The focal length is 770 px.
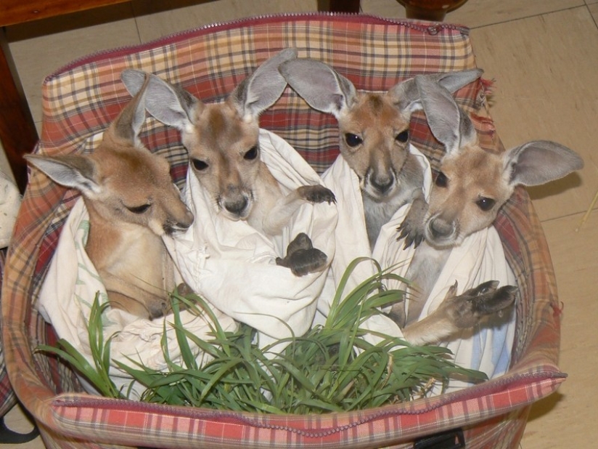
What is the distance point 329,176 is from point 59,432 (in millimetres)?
1210

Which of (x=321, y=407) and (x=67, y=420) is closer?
(x=67, y=420)

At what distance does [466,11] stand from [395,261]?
1.56 m

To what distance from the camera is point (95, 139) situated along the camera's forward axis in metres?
2.43

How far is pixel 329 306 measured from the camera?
7.86ft

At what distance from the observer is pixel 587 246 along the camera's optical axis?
300 cm

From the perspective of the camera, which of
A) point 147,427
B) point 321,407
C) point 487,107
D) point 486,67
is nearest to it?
point 147,427

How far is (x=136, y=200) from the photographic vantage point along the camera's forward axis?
2237 mm

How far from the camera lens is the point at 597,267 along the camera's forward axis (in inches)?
116

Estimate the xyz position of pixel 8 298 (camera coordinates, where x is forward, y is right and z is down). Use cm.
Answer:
(219, -83, 21)

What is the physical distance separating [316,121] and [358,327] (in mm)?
738

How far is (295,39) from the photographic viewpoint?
2396 mm

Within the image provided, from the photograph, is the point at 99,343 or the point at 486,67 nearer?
the point at 99,343

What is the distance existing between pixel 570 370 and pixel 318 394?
1203 mm

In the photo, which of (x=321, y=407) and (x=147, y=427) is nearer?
(x=147, y=427)

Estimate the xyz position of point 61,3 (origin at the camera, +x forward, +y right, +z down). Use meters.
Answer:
(2.37, -0.73, -0.68)

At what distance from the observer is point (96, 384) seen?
2.19m

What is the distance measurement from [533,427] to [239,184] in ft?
4.45

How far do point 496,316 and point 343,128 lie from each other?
0.74 metres

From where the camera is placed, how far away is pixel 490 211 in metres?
2.28

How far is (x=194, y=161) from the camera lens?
7.79 feet

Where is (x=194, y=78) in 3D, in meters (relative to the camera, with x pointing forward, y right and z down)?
(2.43, -0.33, -0.46)

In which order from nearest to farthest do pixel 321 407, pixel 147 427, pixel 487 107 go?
pixel 147 427 → pixel 321 407 → pixel 487 107
